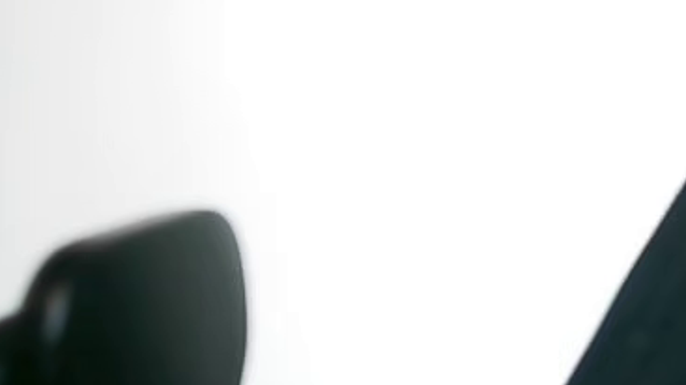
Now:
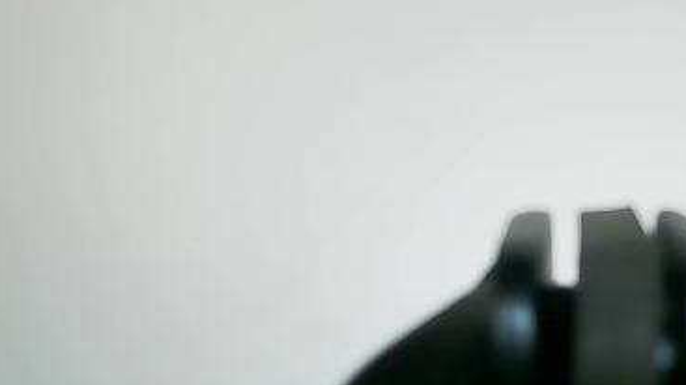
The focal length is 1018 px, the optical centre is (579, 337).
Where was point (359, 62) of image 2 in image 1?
[658, 48]
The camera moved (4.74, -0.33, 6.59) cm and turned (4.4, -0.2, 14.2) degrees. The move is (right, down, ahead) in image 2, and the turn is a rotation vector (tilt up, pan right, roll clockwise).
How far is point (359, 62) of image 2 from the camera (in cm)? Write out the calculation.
Same point in image 1: (658, 48)
Lens distortion: small
With the camera's turn undone = (658, 48) rotated by (-4.4, 0.2, -14.2) degrees = (598, 119)
Parallax in x = 598 − 359 = 239 px
Pixels from centre = 598 − 579 = 19 px
Depth = (focal length × move right − pixels from centre × move ahead) / parallax = (1018 × 4.74 − 19 × 6.59) / 239 = (4825.32 − 125.21) / 239 = 4700.11 / 239 = 19.7 cm
